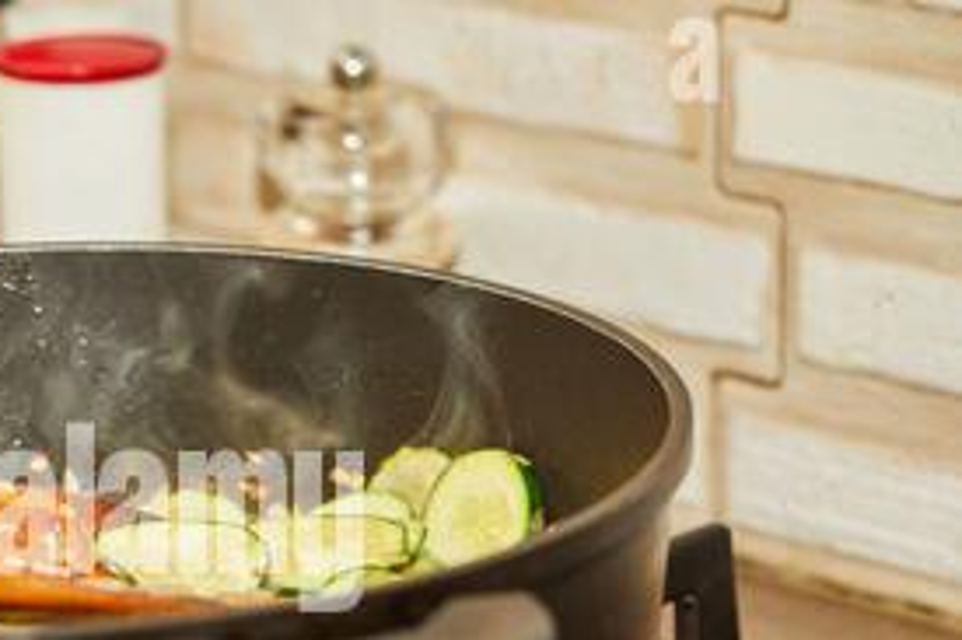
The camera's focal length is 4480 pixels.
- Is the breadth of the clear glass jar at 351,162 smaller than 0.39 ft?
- yes
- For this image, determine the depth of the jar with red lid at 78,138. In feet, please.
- 5.7 ft
